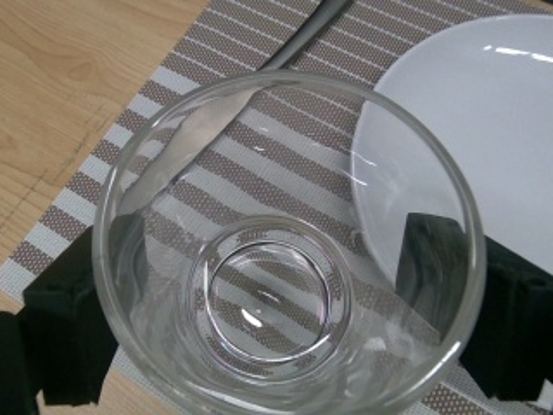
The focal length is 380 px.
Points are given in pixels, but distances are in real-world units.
<question>Now find how far the point at (x=538, y=56) is from the point at (x=87, y=30).</question>
<answer>26.7 centimetres</answer>
<question>Compare the depth of the point at (x=451, y=130) and the point at (x=56, y=291). Which is farther?</question>
<answer>The point at (x=451, y=130)</answer>
<question>Okay, the point at (x=73, y=237) versus the point at (x=87, y=30): which one's closer to the camera?</question>
<answer>The point at (x=73, y=237)</answer>
<question>If I'm looking through this camera, how far away is the point at (x=538, y=56)?</question>
<answer>22.4 centimetres</answer>
